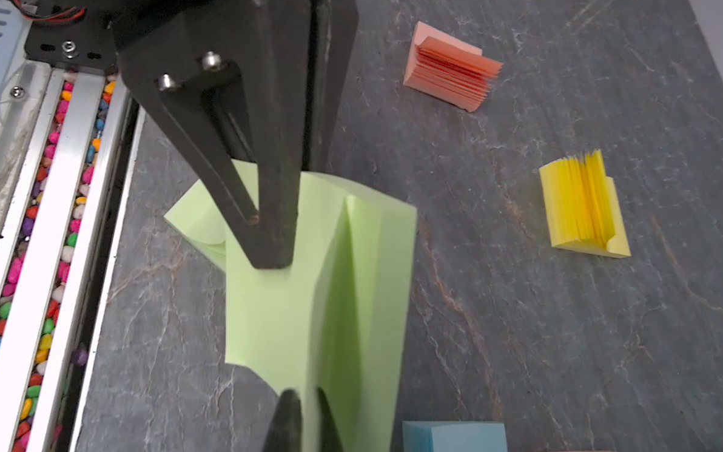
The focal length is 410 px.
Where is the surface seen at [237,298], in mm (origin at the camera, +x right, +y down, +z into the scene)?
(-44, 23, 139)

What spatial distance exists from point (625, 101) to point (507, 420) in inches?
14.86

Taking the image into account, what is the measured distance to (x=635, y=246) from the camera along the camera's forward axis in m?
0.46

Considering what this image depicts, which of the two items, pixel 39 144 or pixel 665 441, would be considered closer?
pixel 39 144

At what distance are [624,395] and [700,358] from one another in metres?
0.10

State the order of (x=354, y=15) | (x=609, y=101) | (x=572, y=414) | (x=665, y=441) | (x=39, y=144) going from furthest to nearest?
1. (x=609, y=101)
2. (x=665, y=441)
3. (x=572, y=414)
4. (x=39, y=144)
5. (x=354, y=15)

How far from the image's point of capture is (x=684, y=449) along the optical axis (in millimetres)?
408

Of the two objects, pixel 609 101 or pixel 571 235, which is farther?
pixel 609 101

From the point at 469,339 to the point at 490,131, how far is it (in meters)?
0.19

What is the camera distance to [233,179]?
0.395 ft

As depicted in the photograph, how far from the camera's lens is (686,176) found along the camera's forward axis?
20.42 inches

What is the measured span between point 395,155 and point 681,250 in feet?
1.04

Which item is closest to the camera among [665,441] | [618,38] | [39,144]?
[39,144]

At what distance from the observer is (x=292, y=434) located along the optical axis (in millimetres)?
80

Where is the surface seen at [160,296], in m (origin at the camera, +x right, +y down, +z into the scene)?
(-0.144, 0.047, 0.276)

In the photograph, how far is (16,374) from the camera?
0.771 feet

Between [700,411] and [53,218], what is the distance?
21.96 inches

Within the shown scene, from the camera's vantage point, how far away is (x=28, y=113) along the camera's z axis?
27.1 centimetres

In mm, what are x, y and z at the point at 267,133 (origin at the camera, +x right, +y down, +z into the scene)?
(-26, -24, 108)

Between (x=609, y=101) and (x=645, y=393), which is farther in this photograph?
(x=609, y=101)

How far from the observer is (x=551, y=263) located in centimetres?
41.1

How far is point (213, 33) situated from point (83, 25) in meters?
0.28

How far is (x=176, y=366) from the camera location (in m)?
0.27
